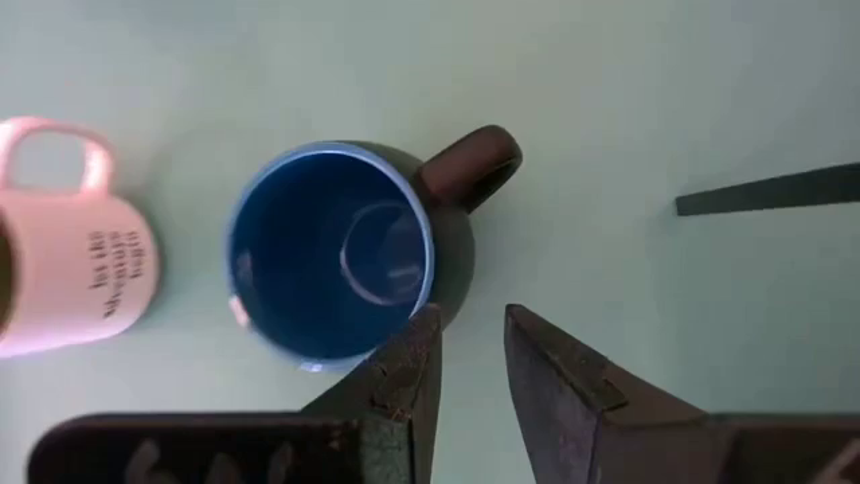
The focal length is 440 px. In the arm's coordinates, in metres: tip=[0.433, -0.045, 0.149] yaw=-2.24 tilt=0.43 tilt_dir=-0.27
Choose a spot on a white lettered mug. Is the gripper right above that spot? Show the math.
White lettered mug: at (61, 256)
Spot straight below the gripper: (497, 289)
Offset right in the picture: about -0.221 m
Offset up in the picture: about 0.020 m
Picture right, in the arm's axes = (cos(yaw), sin(yaw)) = (cos(-2.24), sin(-2.24)) = (-0.620, -0.784)
Picture up, in the arm's axes = (-sin(yaw), cos(yaw)) = (0.784, -0.620)
Move = offset right * picture right + offset up * picture up = -0.221 * (-0.620, -0.784) + 0.020 * (0.784, -0.620) = (0.153, 0.161) m
New position = tip + move = (0.433, -0.045) + (0.153, 0.161) = (0.586, 0.116) m
Length of the move = sqrt(0.153^2 + 0.161^2) = 0.222 m
Lined up (within 0.02 m)? 0.222 >= 0.02, so no
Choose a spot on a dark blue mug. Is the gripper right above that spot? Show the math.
Dark blue mug: at (329, 256)
Spot straight below the gripper: (497, 289)
Offset right in the picture: about -0.080 m
Offset up in the picture: about 0.019 m
Picture right, in the arm's axes = (cos(yaw), sin(yaw)) = (cos(-2.24), sin(-2.24)) = (-0.620, -0.784)
Picture up, in the arm's axes = (-sin(yaw), cos(yaw)) = (0.784, -0.620)
Move = offset right * picture right + offset up * picture up = -0.080 * (-0.620, -0.784) + 0.019 * (0.784, -0.620) = (0.064, 0.051) m
New position = tip + move = (0.433, -0.045) + (0.064, 0.051) = (0.497, 0.006) m
Length of the move = sqrt(0.064^2 + 0.051^2) = 0.082 m
Lined up (within 0.02 m)? 0.082 >= 0.02, so no
